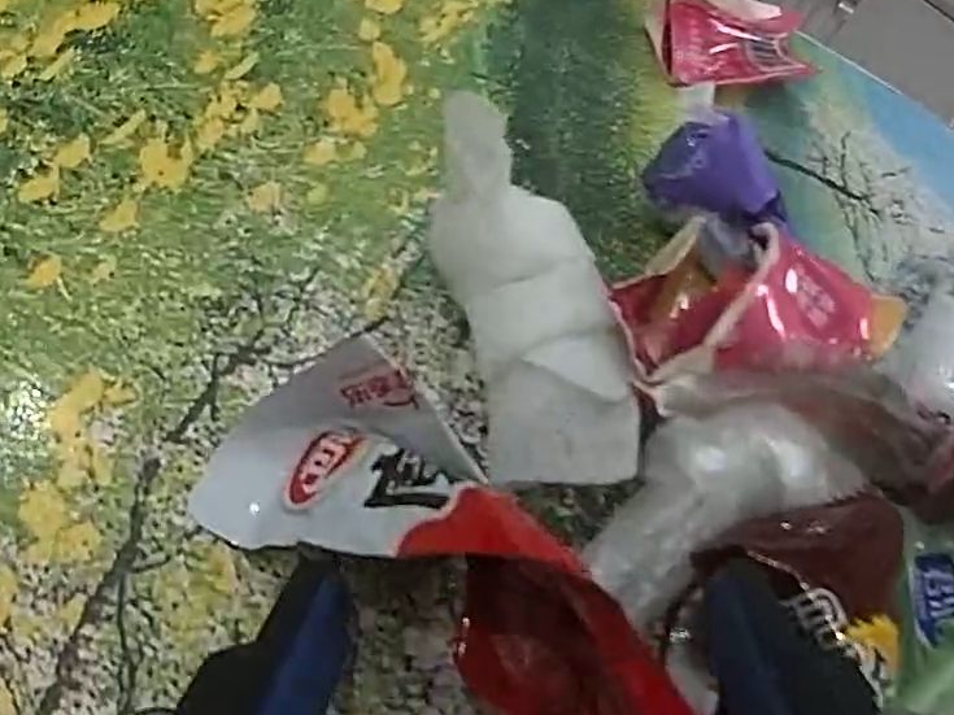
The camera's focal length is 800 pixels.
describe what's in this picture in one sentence a gripper with blue and black jaws is over a pile of crumpled wrappers and other litter on a surface printed with grass, trees and yellow flowers.
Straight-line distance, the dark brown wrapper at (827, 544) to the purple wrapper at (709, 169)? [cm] ~10.6 cm
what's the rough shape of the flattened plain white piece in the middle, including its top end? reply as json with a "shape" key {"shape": "long strip with a narrow top"}
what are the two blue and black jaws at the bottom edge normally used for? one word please gripping
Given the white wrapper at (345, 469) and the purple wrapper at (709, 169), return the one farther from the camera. the purple wrapper
